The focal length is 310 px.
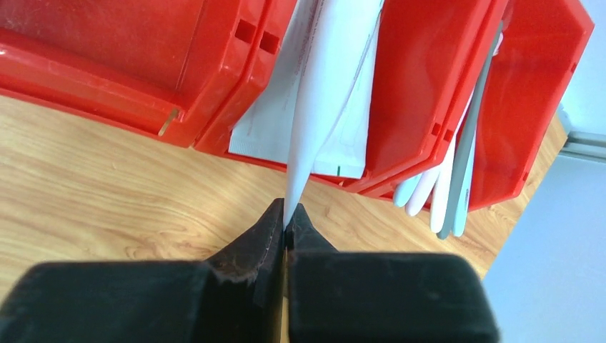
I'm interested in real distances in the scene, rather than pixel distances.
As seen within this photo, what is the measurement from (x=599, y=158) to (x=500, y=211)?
19.8cm

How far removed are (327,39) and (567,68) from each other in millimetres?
214

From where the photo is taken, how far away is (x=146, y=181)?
0.600ft

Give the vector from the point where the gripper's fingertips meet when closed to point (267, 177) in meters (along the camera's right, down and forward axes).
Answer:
(-0.017, -0.012, 0.072)

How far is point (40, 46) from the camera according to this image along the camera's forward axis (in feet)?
0.422

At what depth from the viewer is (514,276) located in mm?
455

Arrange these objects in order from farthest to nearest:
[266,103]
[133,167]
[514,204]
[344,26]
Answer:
[514,204] → [133,167] → [266,103] → [344,26]

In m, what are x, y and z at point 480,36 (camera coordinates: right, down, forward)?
(0.101, -0.075, 0.169)

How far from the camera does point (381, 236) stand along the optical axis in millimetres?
296

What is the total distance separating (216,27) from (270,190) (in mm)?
121

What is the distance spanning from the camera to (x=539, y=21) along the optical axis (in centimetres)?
22.8

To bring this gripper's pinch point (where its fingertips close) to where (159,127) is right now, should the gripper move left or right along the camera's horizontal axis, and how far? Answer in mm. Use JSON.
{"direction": "left", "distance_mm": 59}

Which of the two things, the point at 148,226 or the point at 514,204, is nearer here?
the point at 148,226

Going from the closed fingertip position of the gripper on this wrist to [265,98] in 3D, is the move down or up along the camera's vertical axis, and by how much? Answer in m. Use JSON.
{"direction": "up", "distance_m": 0.053}

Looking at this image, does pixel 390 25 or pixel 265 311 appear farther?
pixel 390 25

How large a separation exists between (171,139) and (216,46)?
0.051 metres

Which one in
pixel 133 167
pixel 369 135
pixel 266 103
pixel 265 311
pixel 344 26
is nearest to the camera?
pixel 265 311

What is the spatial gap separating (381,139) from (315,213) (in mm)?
86

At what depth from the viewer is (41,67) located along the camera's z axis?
114 mm

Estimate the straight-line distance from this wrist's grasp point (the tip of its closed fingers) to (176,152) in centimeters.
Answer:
8.4

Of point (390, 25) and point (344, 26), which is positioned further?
point (390, 25)

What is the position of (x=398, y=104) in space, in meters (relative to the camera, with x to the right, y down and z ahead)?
(0.061, -0.041, 0.191)

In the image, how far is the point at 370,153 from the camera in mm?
202

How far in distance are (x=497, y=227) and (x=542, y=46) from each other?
0.247 m

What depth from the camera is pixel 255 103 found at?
0.149 m

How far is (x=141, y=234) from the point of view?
19.0cm

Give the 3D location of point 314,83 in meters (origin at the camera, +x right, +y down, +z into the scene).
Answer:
(0.006, -0.035, 0.126)
